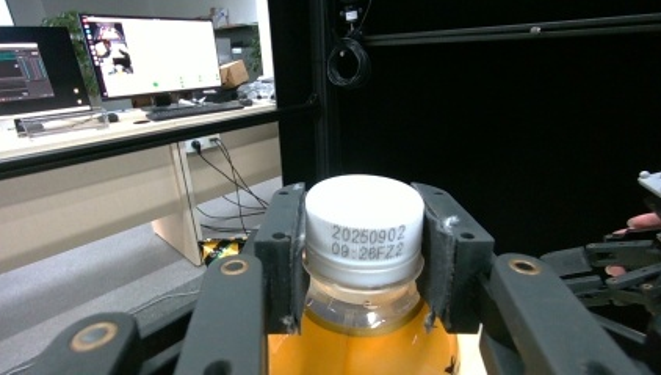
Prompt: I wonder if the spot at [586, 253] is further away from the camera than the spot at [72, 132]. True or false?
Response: False.

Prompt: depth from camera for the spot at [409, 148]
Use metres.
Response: About 1.27 meters.

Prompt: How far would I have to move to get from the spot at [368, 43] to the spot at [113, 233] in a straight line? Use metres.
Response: About 1.23 meters.

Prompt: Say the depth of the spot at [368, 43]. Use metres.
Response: About 1.21 meters.

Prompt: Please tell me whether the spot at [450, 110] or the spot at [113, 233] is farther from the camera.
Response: The spot at [113, 233].

